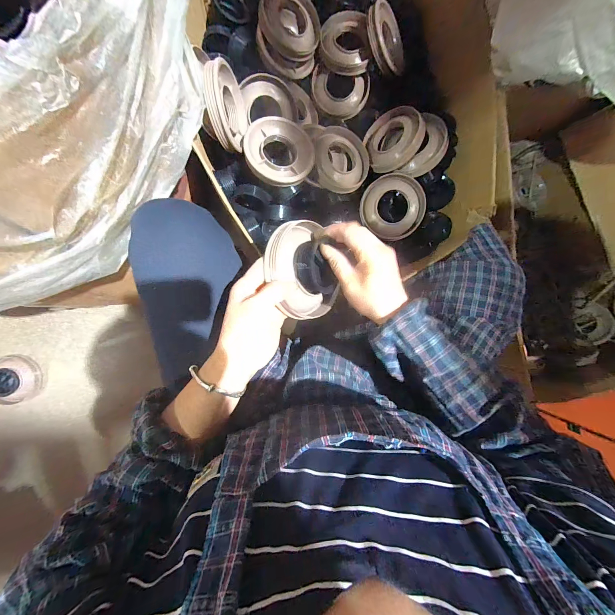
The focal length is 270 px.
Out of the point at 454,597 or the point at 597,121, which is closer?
the point at 454,597

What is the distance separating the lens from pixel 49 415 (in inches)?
28.71

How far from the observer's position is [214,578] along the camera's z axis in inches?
5.79

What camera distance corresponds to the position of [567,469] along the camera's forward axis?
25.0 cm

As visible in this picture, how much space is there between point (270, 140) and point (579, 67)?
1.504 feet

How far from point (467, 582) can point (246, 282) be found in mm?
280

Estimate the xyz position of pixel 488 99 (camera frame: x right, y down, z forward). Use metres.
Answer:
(0.323, -0.371, 0.484)

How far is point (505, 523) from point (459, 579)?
54 millimetres

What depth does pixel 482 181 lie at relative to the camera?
0.501 m

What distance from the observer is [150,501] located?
250mm

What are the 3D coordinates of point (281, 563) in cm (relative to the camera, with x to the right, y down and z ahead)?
(-1.5, 14.5, 15.3)

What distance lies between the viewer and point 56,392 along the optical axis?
730 millimetres

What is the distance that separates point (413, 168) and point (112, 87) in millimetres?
513

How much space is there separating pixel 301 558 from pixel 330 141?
60.2 centimetres

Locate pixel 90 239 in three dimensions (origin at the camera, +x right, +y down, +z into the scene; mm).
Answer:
(-260, -82, 325)

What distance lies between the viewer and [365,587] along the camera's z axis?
0.144 meters

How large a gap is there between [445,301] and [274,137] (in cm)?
41.7

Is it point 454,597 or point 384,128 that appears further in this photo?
point 384,128

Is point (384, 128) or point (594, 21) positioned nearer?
point (594, 21)

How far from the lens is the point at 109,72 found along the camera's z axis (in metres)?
0.237

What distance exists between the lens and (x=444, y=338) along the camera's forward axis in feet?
1.052

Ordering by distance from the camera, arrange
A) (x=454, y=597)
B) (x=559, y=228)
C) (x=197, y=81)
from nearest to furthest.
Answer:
(x=454, y=597), (x=197, y=81), (x=559, y=228)

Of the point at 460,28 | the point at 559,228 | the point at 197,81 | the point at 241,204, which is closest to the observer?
the point at 197,81
